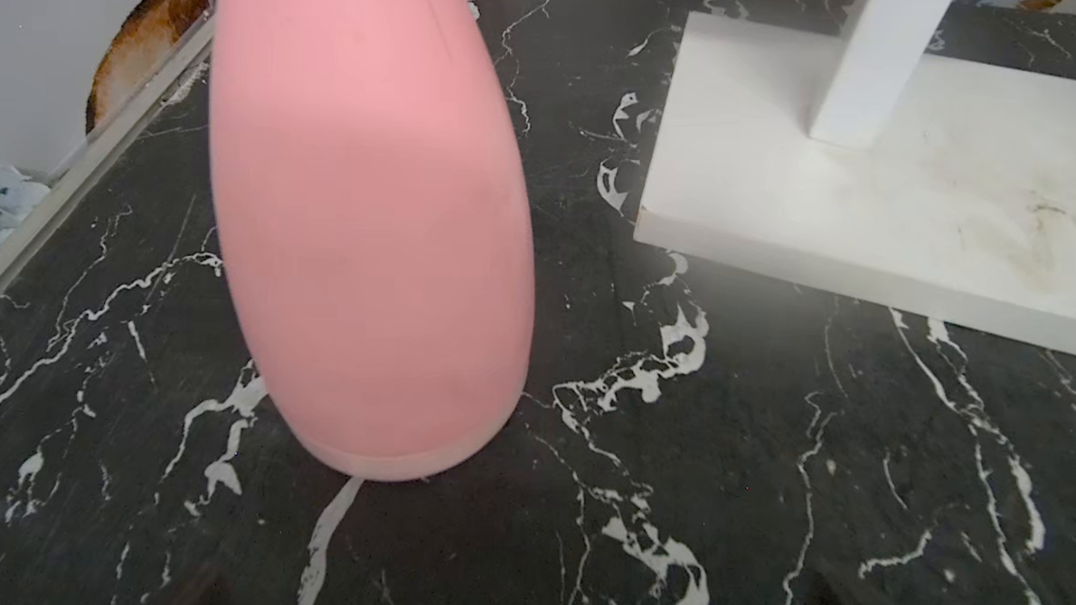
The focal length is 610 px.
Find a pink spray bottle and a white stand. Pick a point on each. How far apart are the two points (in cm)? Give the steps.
Pink spray bottle: at (361, 135), depth ≈ 10.1 cm
White stand: at (1005, 203), depth ≈ 23.0 cm
Difference across the image ≈ 21.2 cm
Depth difference = 23.0 − 10.1 = 12.9 cm
Total distance = √(difference across the image² + depth difference²) = √(21.2² + 12.9²) = 24.8 cm
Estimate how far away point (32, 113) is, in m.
0.299
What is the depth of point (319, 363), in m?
0.131
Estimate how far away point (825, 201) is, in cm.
23.0
